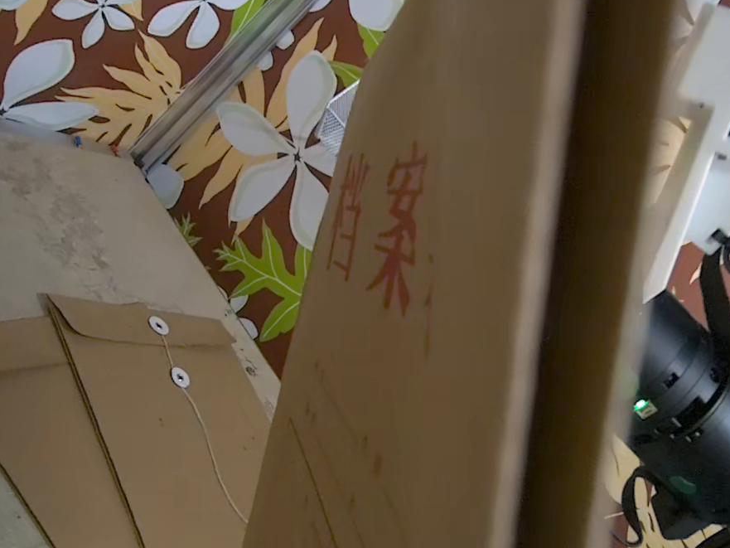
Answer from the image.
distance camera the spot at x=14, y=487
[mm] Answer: 413 millimetres
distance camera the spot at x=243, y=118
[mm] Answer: 885 millimetres
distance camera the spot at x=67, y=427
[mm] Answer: 477 millimetres
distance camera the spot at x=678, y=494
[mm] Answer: 219 millimetres
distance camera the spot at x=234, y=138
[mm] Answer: 892 millimetres
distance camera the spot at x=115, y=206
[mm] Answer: 744 millimetres
